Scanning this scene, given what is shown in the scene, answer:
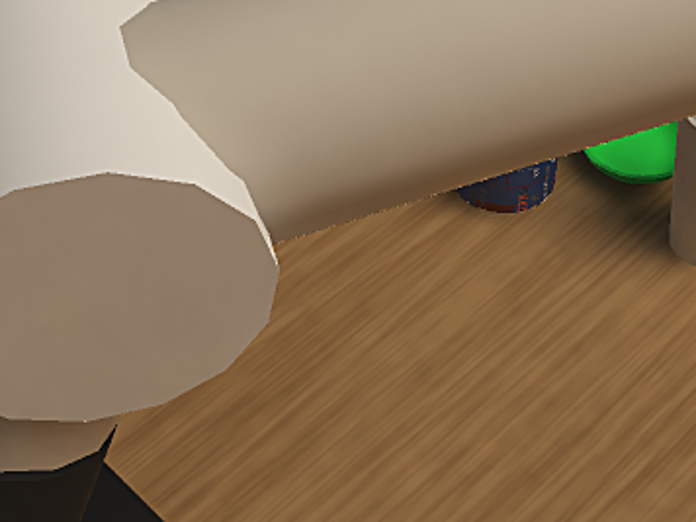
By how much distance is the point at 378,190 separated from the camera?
31.5cm

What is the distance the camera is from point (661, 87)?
0.305 meters

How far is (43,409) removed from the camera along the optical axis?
327mm

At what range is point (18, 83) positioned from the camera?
11.65 inches

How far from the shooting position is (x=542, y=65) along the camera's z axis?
29.9cm

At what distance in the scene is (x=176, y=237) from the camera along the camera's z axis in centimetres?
29.6

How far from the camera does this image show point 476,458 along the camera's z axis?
739 millimetres
